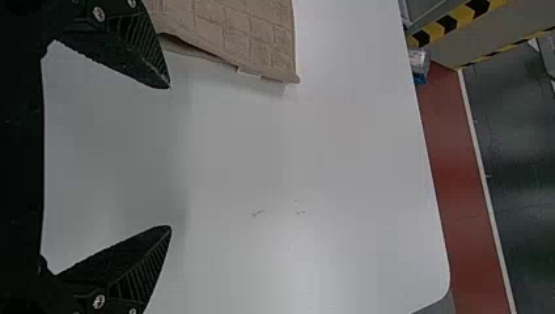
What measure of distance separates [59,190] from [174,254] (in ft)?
0.30

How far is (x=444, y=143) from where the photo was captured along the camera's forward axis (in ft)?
7.47

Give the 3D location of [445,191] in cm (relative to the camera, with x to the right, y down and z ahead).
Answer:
(123.2, 27.0, 212.3)

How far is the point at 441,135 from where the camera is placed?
228.8 cm

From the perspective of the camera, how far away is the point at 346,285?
310 mm

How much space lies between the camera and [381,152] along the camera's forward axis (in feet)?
1.29

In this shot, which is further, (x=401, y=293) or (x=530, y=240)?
(x=530, y=240)

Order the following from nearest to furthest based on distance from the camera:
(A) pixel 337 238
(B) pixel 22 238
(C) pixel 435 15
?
(B) pixel 22 238
(A) pixel 337 238
(C) pixel 435 15

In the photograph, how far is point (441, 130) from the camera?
90.84 inches

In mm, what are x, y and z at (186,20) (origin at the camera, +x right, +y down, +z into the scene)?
(-84, -120, 250)

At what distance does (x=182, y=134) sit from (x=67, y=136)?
0.08m

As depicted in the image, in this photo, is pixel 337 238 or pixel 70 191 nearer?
pixel 70 191

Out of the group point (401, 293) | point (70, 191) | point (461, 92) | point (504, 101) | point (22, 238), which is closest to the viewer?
point (22, 238)

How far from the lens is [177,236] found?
0.22 m

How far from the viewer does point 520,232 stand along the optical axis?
8.986ft

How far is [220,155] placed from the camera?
25.9 cm

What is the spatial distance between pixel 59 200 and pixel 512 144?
4126 millimetres

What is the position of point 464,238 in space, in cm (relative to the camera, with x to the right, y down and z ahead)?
(136.3, 62.1, 210.7)

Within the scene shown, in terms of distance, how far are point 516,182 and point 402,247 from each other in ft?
11.58

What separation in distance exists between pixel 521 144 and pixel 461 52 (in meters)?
1.91

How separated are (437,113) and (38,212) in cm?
264.8

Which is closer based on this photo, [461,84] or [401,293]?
[401,293]

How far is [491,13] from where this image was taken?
186.9 cm
